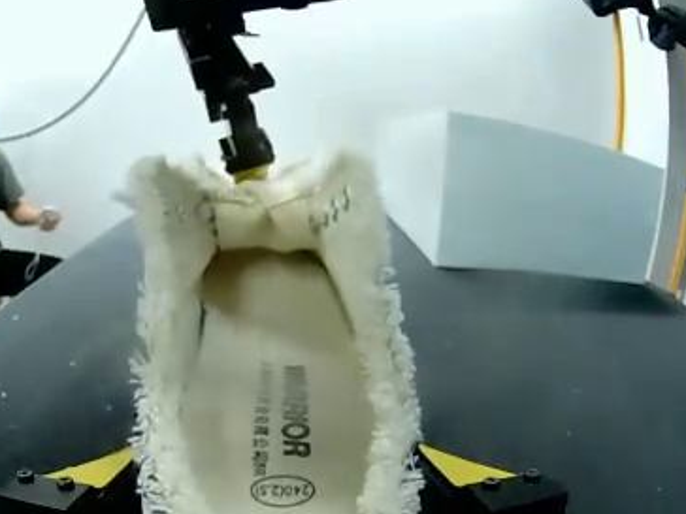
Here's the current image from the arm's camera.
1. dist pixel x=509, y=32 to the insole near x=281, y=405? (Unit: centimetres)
187.6 cm
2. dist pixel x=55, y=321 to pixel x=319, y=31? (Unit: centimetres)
151.6 cm
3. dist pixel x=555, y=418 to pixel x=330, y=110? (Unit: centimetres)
149.7 cm
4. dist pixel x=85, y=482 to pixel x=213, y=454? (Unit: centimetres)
4.0 cm
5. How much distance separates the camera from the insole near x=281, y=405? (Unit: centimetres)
12.5 cm
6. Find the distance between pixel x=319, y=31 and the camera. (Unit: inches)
55.0 in
